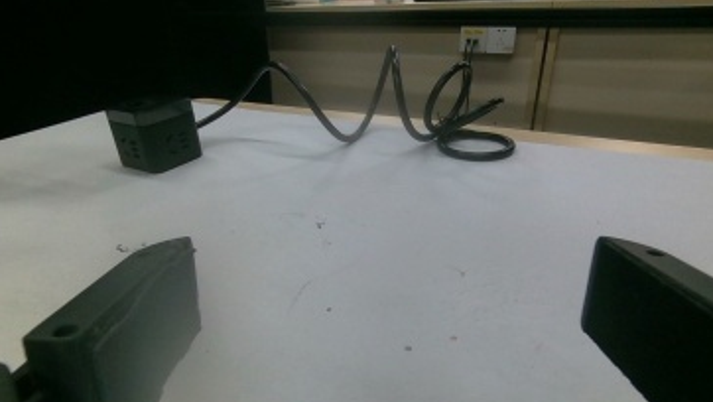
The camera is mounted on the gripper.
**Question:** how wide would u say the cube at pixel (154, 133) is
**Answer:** Roughly 74mm.

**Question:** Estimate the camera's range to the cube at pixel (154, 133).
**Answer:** Roughly 371mm.

